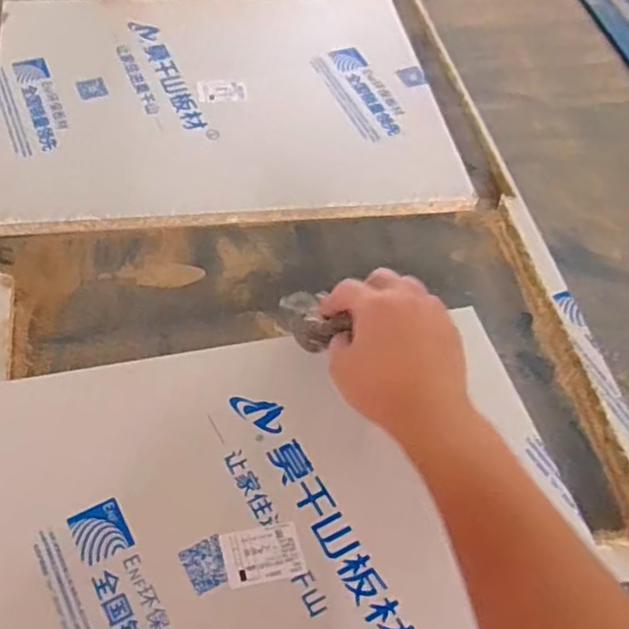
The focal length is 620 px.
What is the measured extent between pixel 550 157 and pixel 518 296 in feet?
0.771

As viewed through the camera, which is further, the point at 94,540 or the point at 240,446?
the point at 240,446

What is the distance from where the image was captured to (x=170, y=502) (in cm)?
46.3

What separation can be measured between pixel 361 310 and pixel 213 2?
655mm

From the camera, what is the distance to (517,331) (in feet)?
2.203

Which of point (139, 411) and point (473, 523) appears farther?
point (139, 411)

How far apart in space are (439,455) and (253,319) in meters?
0.276

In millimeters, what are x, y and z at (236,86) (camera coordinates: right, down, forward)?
(-102, -282, 792)

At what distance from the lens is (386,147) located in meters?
0.771

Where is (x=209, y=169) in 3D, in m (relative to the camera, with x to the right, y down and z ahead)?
(-0.124, -0.165, 0.718)

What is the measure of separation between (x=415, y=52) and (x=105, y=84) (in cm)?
41.0

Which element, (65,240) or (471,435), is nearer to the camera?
(471,435)

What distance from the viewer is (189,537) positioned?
0.450 metres

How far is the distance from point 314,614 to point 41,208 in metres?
0.480

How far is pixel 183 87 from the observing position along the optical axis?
30.57 inches

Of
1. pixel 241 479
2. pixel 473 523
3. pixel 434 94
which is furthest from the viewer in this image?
pixel 434 94

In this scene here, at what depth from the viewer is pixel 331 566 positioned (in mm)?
462

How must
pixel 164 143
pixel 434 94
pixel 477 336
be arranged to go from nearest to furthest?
pixel 477 336 → pixel 164 143 → pixel 434 94

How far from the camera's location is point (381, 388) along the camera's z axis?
419mm

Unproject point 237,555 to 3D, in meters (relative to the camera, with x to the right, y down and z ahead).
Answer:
(-0.058, 0.181, 0.451)

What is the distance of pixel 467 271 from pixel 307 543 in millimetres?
364

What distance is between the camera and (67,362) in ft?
1.823

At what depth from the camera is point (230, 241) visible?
67.1 cm
